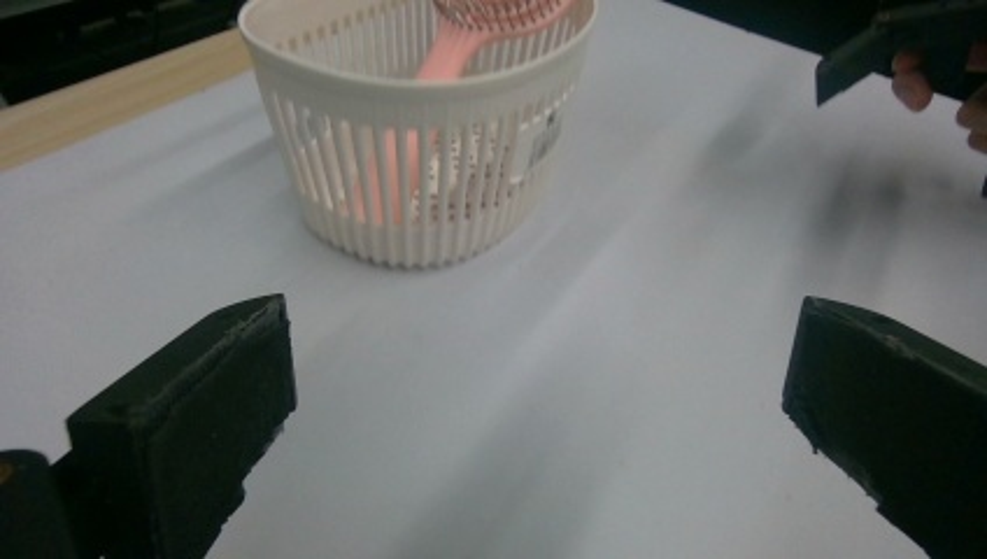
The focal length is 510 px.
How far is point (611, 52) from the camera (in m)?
0.424
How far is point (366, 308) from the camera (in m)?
0.234
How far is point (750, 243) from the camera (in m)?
0.291
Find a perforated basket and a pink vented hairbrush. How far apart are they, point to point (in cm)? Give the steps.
Perforated basket: pixel (415, 206), depth ≈ 21.5 cm
Pink vented hairbrush: pixel (499, 24), depth ≈ 22.9 cm
Gap across the image ≈ 9.2 cm
Depth gap = 22.9 − 21.5 = 1.4 cm
Distance = √(gap across the image² + depth gap²) = √(9.2² + 1.4²) = 9.3 cm
